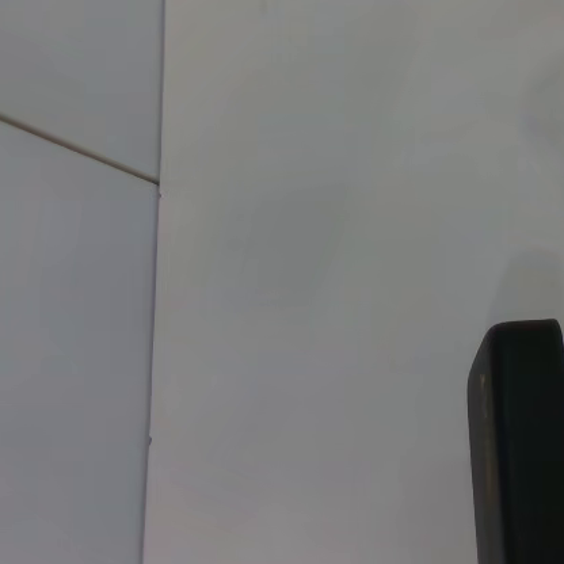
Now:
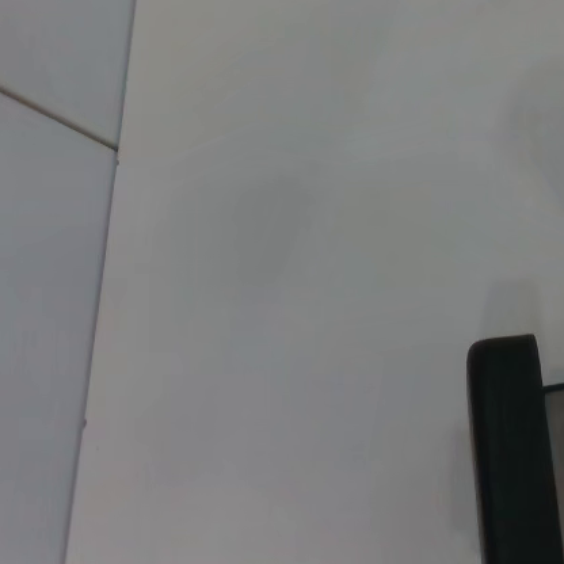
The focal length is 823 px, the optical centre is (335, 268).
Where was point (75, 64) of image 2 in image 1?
[115, 108]
